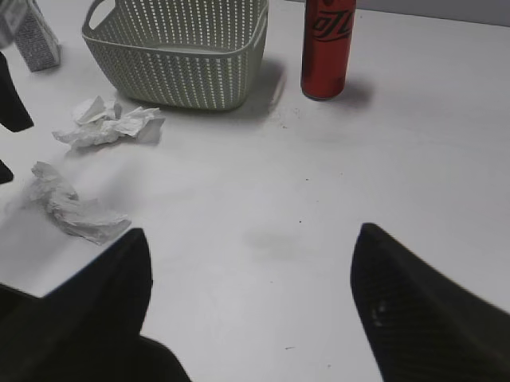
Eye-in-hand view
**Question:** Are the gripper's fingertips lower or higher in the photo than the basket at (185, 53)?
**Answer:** lower

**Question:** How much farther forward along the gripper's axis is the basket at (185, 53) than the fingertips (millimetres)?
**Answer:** 305

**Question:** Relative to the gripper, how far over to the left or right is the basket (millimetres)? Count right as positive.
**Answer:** -61

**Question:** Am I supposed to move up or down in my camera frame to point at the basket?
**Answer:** up

